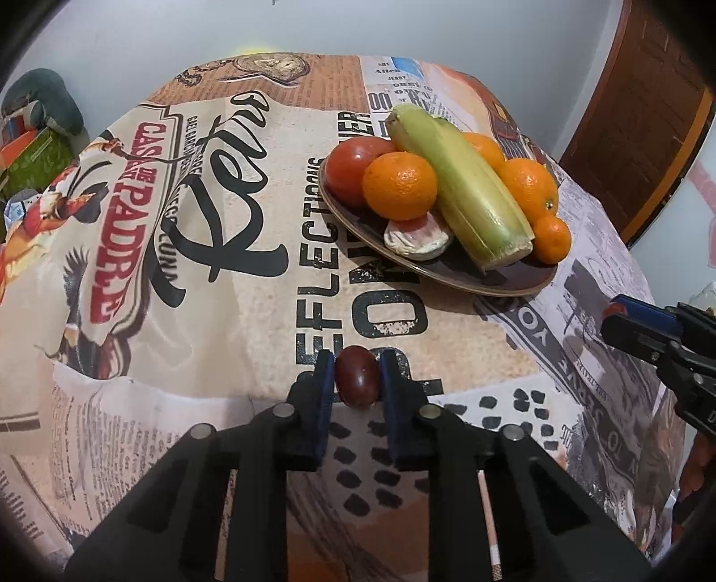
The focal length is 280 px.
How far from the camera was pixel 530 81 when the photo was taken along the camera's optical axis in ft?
3.466

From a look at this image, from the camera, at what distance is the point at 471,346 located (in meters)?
0.138

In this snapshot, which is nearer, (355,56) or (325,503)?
(325,503)

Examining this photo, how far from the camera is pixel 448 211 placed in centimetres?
13.4

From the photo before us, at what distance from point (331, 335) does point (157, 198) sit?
18.6 centimetres

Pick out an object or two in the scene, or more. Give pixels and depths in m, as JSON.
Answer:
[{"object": "plum", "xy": [356, 377], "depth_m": 0.109}]

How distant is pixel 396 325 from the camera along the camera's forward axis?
0.140 metres

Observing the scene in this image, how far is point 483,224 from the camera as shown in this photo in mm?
121

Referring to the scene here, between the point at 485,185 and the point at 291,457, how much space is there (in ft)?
0.479

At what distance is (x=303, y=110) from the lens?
0.925 ft

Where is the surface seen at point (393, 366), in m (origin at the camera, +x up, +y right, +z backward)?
(-0.030, 0.014, -0.104)

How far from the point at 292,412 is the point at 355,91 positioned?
41.5cm

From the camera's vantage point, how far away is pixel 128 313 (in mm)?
115

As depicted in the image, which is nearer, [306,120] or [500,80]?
[306,120]

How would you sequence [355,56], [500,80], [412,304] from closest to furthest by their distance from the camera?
[412,304] < [355,56] < [500,80]

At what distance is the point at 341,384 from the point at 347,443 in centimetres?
2.6

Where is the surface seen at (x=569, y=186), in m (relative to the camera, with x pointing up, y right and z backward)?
(0.142, 0.293, -0.281)

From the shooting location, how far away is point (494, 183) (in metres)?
0.132
